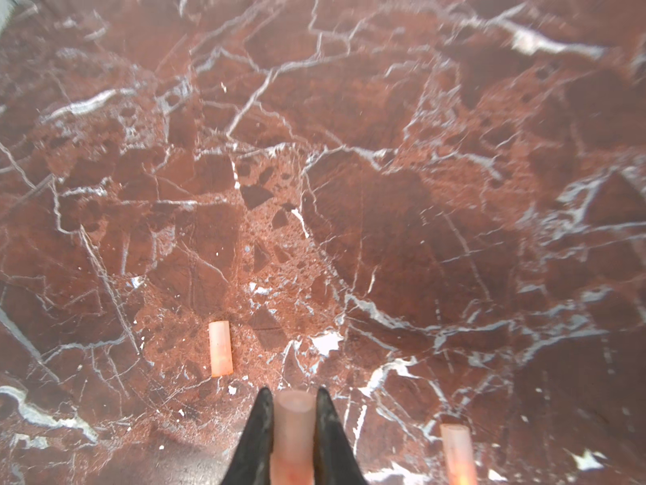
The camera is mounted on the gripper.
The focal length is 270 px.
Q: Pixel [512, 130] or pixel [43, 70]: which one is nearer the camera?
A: Looks like pixel [512, 130].
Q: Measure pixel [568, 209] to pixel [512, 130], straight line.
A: Close to 70 mm.
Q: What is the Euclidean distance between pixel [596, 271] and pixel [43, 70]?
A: roughly 604 mm
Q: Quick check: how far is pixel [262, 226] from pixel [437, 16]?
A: Straight line: 254 mm.
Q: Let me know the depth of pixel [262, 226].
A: The camera is 231 mm from pixel [262, 226].
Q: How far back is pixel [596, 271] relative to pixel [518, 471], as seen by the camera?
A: Close to 29 mm.
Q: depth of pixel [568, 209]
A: Roughly 218 mm.
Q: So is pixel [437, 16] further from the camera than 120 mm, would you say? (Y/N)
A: Y
